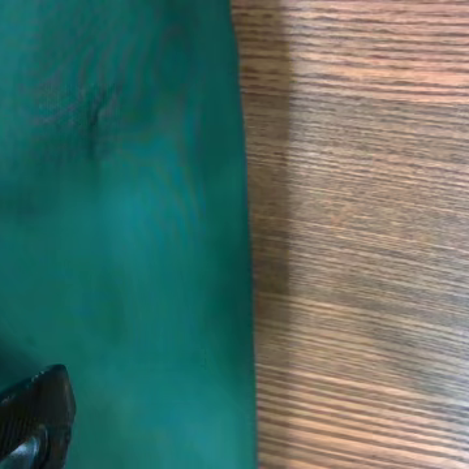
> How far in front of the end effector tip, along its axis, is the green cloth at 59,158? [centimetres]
approx. 9.5 cm
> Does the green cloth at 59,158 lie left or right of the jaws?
left
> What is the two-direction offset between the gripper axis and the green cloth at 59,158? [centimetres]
9.2 cm to the left / 2.8 cm up
